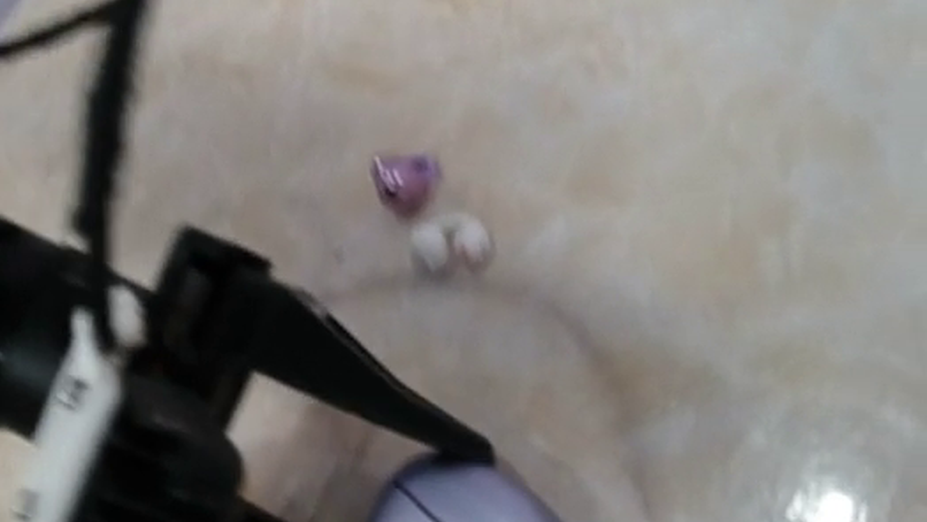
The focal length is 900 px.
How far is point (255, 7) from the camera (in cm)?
50.5
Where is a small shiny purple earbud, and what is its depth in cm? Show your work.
Location: (406, 179)
Opposite edges: (405, 156), (408, 217)
Apparent size = sqrt((408 - 405)^2 + (217 - 156)^2) = 61 px
Physical size ≈ 2.3 cm
Depth = focal length * physical size / apparent size = 900 * 2.3 / 61 = 33.9 cm
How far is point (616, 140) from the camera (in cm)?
30.6
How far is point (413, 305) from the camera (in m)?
0.322
